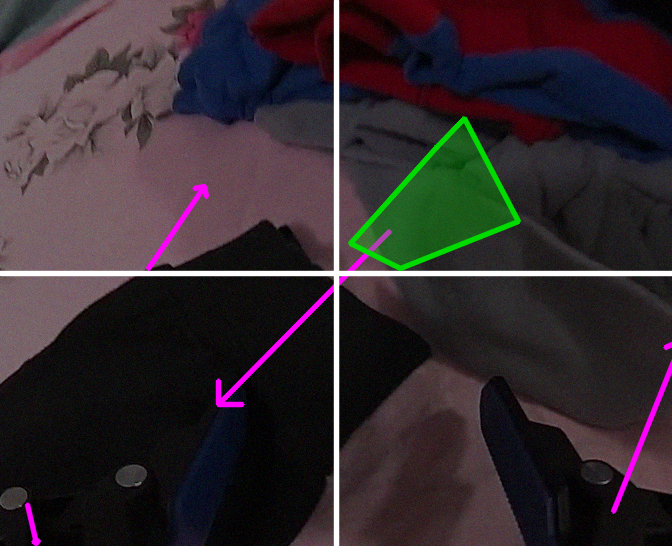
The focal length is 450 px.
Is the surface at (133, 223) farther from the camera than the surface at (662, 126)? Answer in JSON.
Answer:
{"value": true}
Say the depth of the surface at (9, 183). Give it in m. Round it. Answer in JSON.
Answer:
{"value_m": 0.30}
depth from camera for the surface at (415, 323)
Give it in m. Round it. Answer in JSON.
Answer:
{"value_m": 0.16}
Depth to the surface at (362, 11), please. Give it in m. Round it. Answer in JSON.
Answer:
{"value_m": 0.13}
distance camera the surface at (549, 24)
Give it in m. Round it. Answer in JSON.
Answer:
{"value_m": 0.12}
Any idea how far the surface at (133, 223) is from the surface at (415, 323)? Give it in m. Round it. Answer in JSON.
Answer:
{"value_m": 0.17}
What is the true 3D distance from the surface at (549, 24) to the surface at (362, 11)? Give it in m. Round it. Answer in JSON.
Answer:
{"value_m": 0.06}
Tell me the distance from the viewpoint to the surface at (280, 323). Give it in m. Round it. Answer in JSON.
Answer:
{"value_m": 0.15}
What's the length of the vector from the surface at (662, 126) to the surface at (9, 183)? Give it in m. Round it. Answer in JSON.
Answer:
{"value_m": 0.43}
